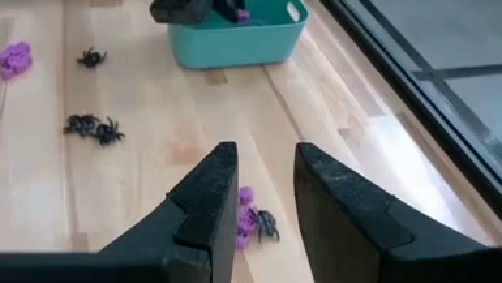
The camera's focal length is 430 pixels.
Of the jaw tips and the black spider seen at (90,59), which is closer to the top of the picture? the black spider seen at (90,59)
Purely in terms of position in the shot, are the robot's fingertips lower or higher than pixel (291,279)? higher
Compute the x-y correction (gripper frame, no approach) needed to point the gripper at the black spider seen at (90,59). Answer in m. 0.164 metres left, then 0.067 metres down
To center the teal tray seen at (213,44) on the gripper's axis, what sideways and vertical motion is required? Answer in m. 0.034 metres left, then 0.049 metres down
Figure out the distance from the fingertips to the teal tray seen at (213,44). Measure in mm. about 337 millimetres
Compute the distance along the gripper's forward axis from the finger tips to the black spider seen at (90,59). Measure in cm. about 33.9 centimetres
